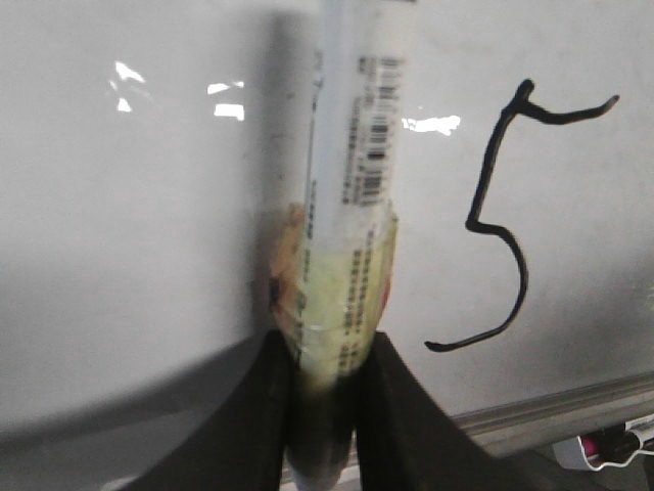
The marker at (352, 183) is how far from the camera? [inches] Digits only.
3.7
How far is point (369, 311) from where the picture was taken? [inches] Digits only.
4.2
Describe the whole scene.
A dark gripper holds a white, pen-like object with a barcode and a yellow-green section in front of a glossy white surface. A black curved line resembling a 5 is on the surface to the right, and bright reflections show near the top. A ledge or edge runs along the bottom, with a small white and pink item in the lower right corner.
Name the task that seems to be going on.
Writing on a whiteboard, it appears
How far away from the viewer does point (592, 119) sit? [inches] Digits only.
5.8
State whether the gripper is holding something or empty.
Holding something
Checking: how far is point (266, 328) from my camera right now? [inches] Digits only.
5.0
